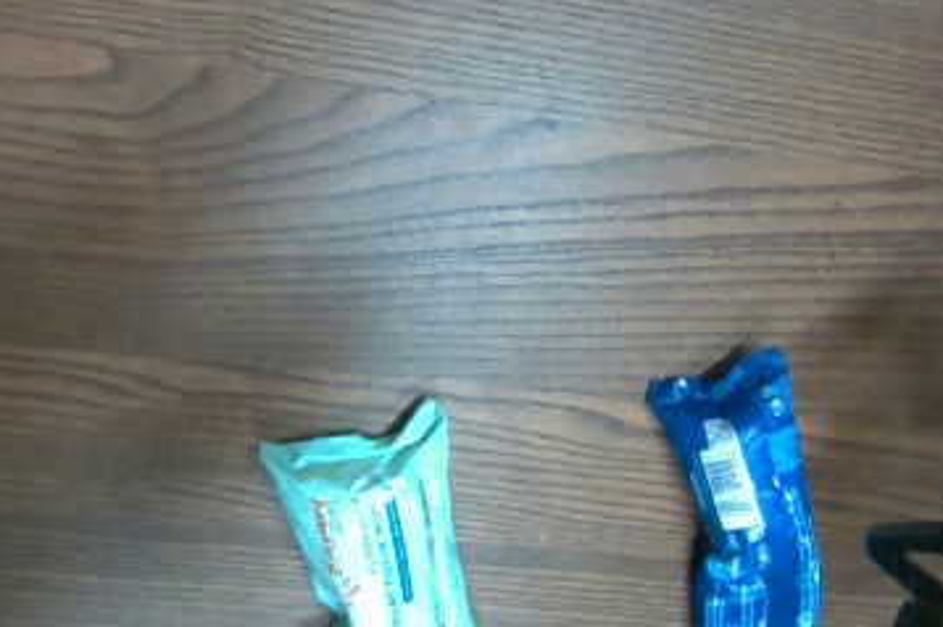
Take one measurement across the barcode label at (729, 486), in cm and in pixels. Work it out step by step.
True size ≈ 4.5 cm
Edge pixels: (714, 432), (742, 528)
Apparent size = sqrt((742 - 714)^2 + (528 - 432)^2) = 100 px
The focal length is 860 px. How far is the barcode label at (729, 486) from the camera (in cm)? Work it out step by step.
Depth = focal length * true size / apparent size = 860 * 4.5 / 100 = 38.7 cm
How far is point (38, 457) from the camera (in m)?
0.36
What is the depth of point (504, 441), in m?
0.39
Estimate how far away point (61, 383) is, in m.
0.36
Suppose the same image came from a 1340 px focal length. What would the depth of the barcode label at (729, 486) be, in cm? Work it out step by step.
Depth = focal length * true size / apparent size = 1340 * 4.5 / 100 = 60.3 cm
